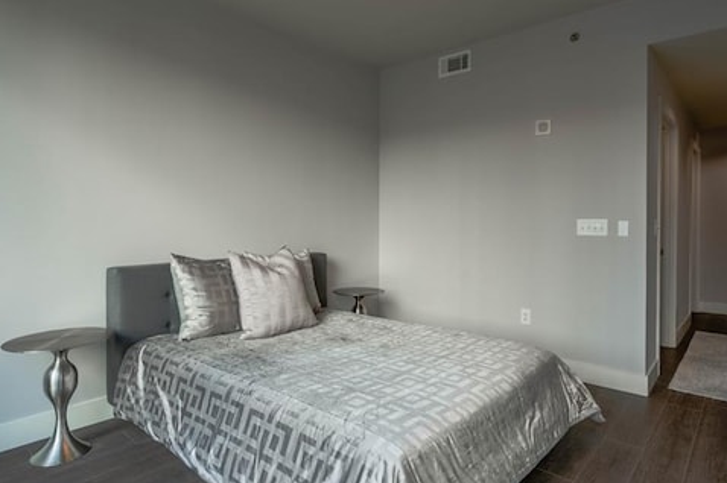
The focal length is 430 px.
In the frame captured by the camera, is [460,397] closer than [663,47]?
Yes

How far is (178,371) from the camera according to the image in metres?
2.26

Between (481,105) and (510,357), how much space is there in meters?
2.46

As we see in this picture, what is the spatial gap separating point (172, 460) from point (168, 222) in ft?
4.85

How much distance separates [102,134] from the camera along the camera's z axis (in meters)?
2.72

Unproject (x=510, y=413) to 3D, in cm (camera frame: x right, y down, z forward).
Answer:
(62, 72, 180)

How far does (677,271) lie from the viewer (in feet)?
14.3

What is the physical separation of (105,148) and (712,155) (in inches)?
277

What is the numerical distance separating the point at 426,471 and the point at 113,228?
2.38 meters

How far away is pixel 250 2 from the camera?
313 cm

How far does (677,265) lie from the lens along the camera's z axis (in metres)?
4.36

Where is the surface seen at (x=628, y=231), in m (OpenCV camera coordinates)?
(1.91, -0.07, 2.98)

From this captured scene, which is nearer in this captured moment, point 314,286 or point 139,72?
point 139,72

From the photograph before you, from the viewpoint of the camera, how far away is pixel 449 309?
13.3 feet

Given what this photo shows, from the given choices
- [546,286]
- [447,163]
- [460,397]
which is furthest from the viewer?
[447,163]

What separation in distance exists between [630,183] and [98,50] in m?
3.61

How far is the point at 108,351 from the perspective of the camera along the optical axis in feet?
8.90

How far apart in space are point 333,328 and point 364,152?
2.18 metres

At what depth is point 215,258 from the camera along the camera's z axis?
3.27m

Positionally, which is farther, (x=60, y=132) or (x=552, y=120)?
(x=552, y=120)

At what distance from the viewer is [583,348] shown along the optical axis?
3.25 metres

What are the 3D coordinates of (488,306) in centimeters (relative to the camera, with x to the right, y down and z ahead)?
(112, 57, 377)

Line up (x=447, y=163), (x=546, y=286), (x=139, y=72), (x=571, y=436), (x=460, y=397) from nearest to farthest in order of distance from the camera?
1. (x=460, y=397)
2. (x=571, y=436)
3. (x=139, y=72)
4. (x=546, y=286)
5. (x=447, y=163)
